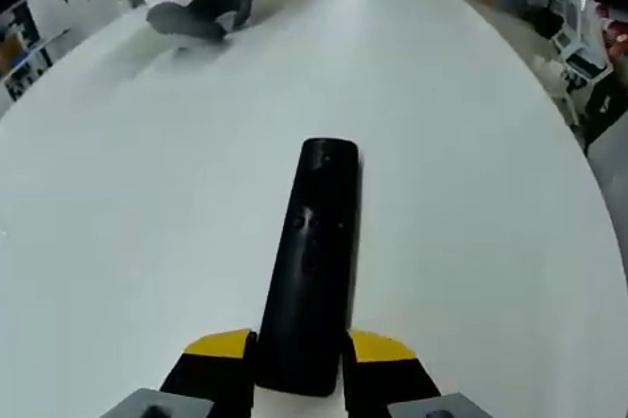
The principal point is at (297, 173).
so where's the black remote control relative to the camera? x, y, z please, in mm, axes x right, y down, z forward. (5, 31, 121)
